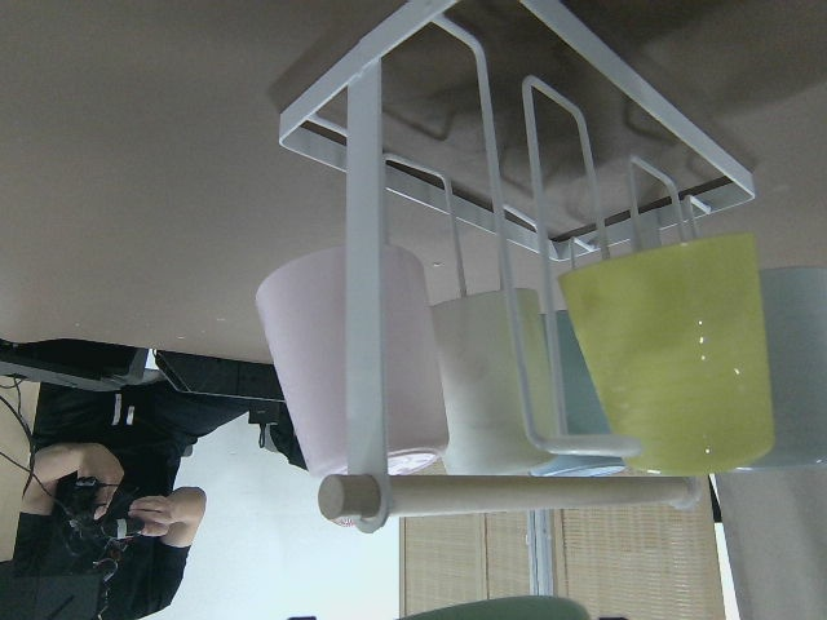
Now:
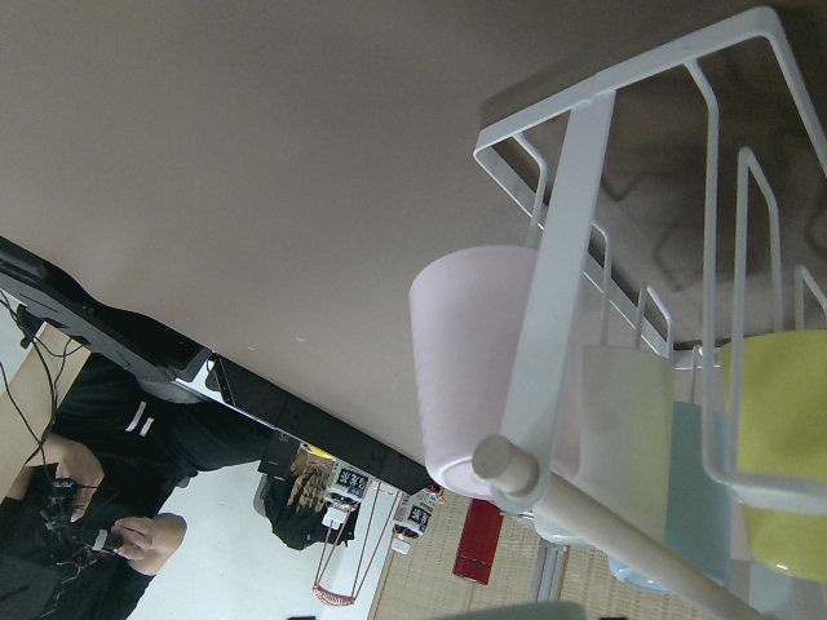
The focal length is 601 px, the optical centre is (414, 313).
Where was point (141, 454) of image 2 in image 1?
[135, 441]
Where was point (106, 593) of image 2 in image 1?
[153, 570]
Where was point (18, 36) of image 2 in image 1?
out of view
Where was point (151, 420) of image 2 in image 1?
[132, 408]
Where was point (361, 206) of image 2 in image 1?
[207, 203]
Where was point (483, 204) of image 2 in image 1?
[321, 174]
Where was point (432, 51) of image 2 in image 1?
[190, 59]
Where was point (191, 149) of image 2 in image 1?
[14, 199]
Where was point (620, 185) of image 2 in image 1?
[437, 127]
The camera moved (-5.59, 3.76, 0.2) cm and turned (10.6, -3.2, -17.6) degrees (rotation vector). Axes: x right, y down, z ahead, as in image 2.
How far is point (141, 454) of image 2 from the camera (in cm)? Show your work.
Match in image 1: (135, 441)
Lens distortion: small
Corrected for the turn = (135, 441) rotated by (-10.6, 3.2, 17.6) degrees = (120, 467)
Disparity in x = 120 − 141 = -21 px
Pixels from centre = 120 − 414 = -294 px
Depth = (focal length × move right − pixels from centre × move ahead) ÷ disparity = (601 × (-5.59) − (-294) × 0.2) ÷ (-21) = (-3359.59 − (-58.8)) ÷ (-21) = -3300.79 ÷ (-21) = 157.2 cm
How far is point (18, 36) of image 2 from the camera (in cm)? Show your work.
Match in image 1: out of view, so can't triangulate
Depth by eye ≈ 33.3 cm
